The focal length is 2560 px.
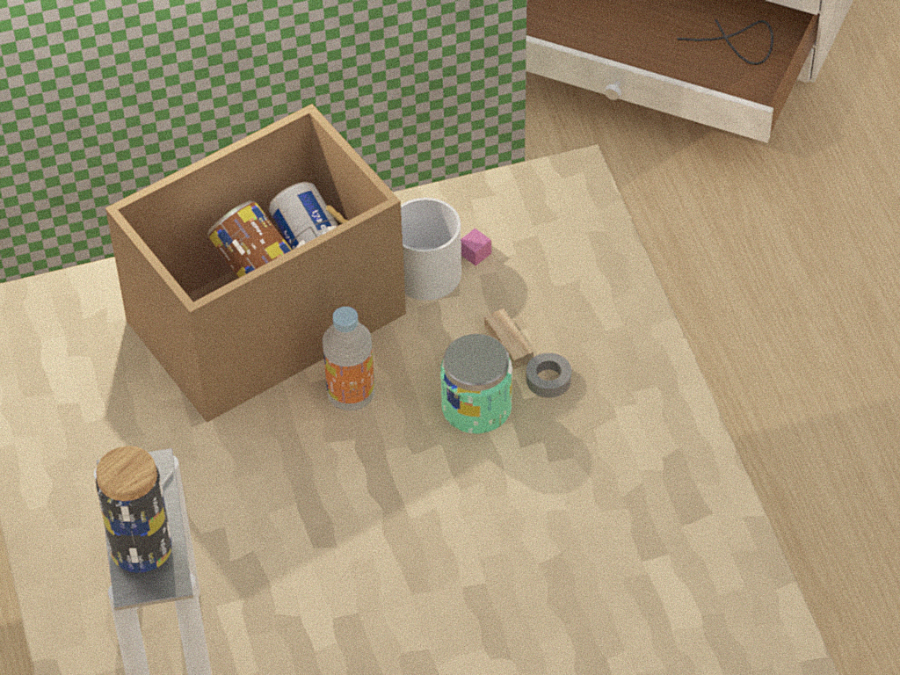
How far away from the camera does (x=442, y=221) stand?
3.320m

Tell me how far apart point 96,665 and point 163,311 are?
44.3 centimetres

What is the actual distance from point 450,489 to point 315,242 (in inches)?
13.55

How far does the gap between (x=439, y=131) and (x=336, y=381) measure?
82.9 cm

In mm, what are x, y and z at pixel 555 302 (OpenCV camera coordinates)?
(136, -45, 3311)

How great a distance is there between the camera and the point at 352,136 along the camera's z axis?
3.852 m

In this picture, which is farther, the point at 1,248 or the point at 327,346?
the point at 1,248

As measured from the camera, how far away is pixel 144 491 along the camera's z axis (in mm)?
2643

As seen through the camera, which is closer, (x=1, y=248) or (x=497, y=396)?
(x=497, y=396)

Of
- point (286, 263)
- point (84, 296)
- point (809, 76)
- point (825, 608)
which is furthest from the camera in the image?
point (809, 76)

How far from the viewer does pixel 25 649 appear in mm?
3719

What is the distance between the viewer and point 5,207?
3751 millimetres

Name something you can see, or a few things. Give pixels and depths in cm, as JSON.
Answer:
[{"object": "bottle", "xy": [348, 361], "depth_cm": 313.0}]

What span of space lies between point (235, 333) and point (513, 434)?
0.369 meters

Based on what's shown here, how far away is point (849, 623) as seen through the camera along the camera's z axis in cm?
372.5

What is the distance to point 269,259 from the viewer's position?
314.5cm

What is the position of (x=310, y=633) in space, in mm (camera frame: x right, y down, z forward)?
(-163, 347, 3007)

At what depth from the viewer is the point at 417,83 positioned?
3806 mm
